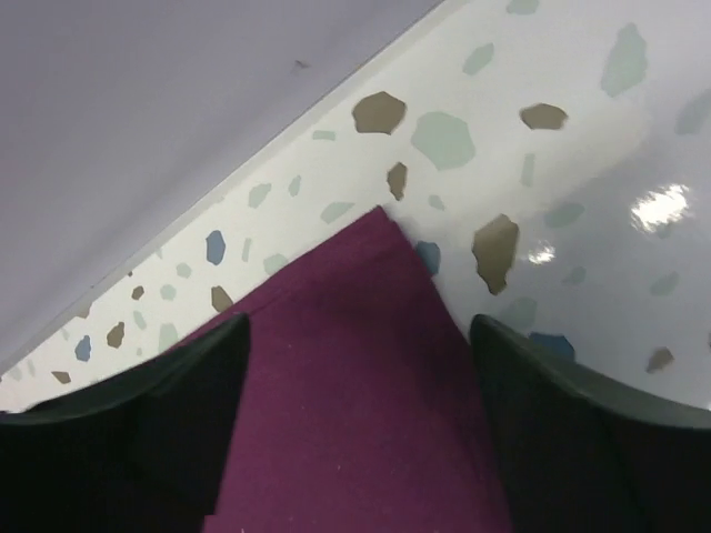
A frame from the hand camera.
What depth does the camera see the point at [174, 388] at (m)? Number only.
0.091
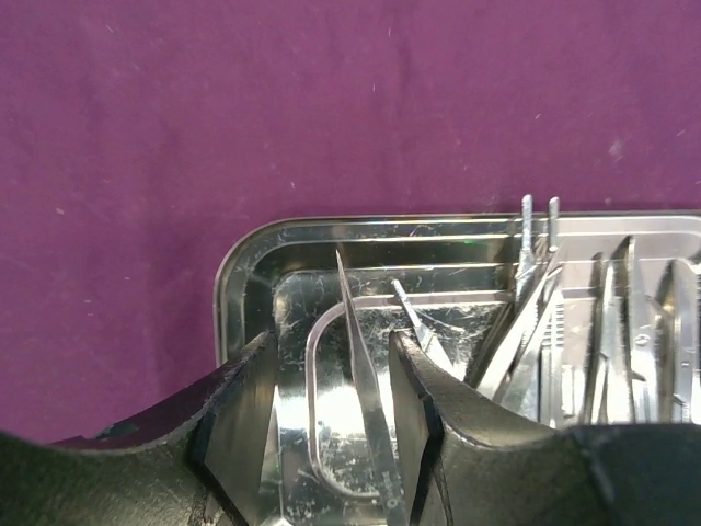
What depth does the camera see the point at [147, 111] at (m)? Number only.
0.177
